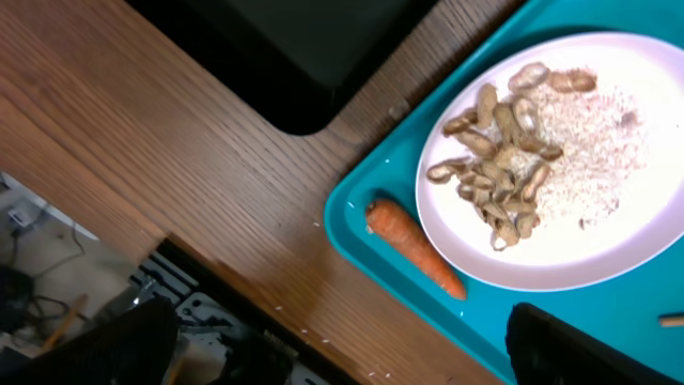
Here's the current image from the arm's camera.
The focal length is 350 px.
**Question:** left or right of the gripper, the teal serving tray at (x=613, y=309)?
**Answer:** right

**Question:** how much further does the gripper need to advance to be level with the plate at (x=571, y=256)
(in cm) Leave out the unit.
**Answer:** 14.9

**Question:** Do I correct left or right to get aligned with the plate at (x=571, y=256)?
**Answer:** right

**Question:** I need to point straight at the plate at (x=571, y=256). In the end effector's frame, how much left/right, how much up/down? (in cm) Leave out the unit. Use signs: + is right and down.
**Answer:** 17.8, 9.0

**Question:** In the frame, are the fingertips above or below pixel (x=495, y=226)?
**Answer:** below

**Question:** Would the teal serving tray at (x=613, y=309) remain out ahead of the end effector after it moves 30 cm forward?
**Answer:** no

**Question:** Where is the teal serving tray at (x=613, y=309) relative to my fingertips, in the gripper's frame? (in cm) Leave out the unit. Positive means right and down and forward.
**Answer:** 23.5, 14.9, 15.3

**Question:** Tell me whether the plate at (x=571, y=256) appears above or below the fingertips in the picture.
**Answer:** above

